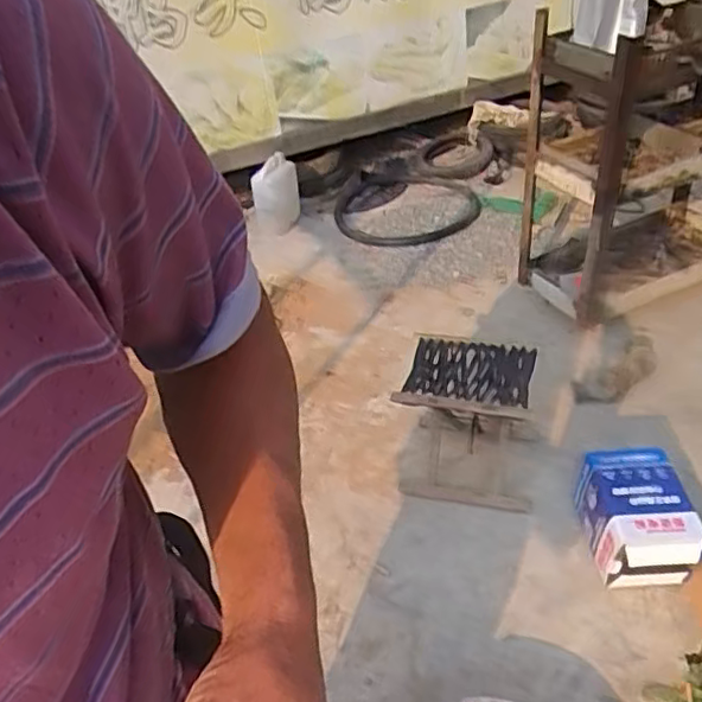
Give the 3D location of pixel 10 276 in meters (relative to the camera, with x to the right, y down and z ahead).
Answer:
(-0.111, -0.024, 0.227)

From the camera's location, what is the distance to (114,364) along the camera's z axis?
0.883 ft

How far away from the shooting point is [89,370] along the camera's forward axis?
0.264m

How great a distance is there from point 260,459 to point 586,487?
122.7 centimetres

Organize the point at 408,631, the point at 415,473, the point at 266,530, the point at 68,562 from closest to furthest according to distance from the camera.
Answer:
1. the point at 68,562
2. the point at 266,530
3. the point at 408,631
4. the point at 415,473

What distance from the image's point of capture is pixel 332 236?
2786 millimetres

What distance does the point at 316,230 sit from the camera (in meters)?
2.827

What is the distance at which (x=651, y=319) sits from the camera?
2080 millimetres

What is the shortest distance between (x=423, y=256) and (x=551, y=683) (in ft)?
5.126

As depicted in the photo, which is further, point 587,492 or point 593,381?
point 593,381

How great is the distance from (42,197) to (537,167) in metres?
1.882

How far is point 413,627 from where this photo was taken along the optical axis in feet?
4.620

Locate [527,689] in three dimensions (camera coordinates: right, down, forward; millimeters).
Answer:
(325, 625, 1293)

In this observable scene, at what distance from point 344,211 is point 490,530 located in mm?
1675

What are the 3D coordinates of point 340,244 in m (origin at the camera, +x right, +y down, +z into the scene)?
(-0.040, -0.417, 2.753)

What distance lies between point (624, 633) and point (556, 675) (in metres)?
0.176

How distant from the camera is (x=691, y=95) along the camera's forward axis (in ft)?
7.065

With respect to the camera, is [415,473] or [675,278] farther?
[675,278]

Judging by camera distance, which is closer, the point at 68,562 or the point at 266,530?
the point at 68,562

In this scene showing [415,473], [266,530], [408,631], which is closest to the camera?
[266,530]

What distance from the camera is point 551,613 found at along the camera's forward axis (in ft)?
4.612

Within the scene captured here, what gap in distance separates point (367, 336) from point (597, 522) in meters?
0.934

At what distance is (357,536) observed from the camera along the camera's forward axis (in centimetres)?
158.6
